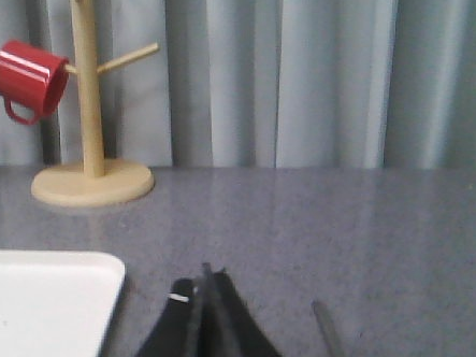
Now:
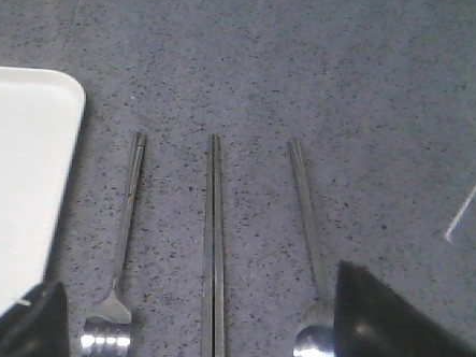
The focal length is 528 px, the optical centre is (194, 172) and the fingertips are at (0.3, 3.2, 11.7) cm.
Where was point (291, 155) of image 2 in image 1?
[317, 314]
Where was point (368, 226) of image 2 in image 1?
out of view
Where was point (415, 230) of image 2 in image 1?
out of view
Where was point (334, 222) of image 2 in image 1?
out of view
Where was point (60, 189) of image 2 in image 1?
[98, 342]
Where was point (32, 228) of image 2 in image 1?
out of view
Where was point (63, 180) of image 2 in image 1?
[101, 334]
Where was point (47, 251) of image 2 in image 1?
out of view
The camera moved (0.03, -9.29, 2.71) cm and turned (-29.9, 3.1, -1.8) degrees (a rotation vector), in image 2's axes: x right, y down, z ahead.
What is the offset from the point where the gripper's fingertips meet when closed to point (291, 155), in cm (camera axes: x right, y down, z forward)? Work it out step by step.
Same point in image 1: (317, 314)
Lens distortion: small
Corrected for the turn = (317, 314) rotated by (29.9, -3.1, 1.8) degrees = (286, 35)
Disparity in y = 35 − 155 = -120 px
Pixels from centre = 35 − 172 = -137 px
Depth = (focal length × move down − pixels from centre × move ahead) ÷ disparity = (528 × (-9.29) − (-137) × 2.71) ÷ (-120) = (-4905.12 − (-371.27)) ÷ (-120) = -4533.85 ÷ (-120) = 37.8 cm
Right of the camera = (x − centre x) × depth ÷ focal length = (291 − 194) × 37.8 ÷ 528 = 6.9 cm
Down from the camera = (y − centre y) × depth ÷ focal length = (155 − 172) × 37.8 ÷ 528 = -1.2 cm
Offset = (right, down, depth) − fingertips = (6.9, -1.2, 37.8) − (0.3, 3.2, 11.7) = (6.6, -4.4, 26.1) cm
Between the fingers? no
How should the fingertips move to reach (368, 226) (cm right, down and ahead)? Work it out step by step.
Same point in image 1: out of view, so can't triangulate
Depth ≈ 33.9 cm
Right of the camera = (x − centre x) × depth ÷ focal length = (368 − 194) × 33.9 ÷ 528 = 11.2 cm
Down from the camera = (y − centre y) × depth ÷ focal length = (226 − 172) × 33.9 ÷ 528 = 3.5 cm
Offset = (right, down, depth) − fingertips = (11.2, 3.5, 33.9) − (0.3, 3.2, 11.7) = (10.9, 0.3, 22.2) cm
Between the fingers? no
